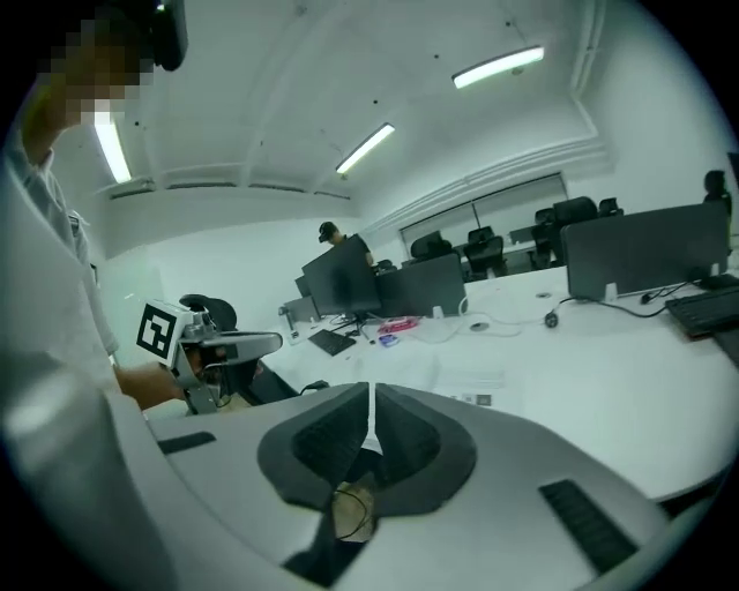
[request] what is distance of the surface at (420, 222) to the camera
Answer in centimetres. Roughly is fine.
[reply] About 366 cm.
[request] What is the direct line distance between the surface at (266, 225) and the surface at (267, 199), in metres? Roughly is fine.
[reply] Estimated: 0.62 m.
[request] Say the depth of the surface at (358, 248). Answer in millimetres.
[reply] It's roughly 745 mm from the lens.
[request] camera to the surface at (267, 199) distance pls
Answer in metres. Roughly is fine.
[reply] 2.84 m, roughly.
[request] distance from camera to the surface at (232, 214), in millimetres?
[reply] Somewhere near 2386 mm.
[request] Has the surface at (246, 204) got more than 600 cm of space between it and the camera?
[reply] No
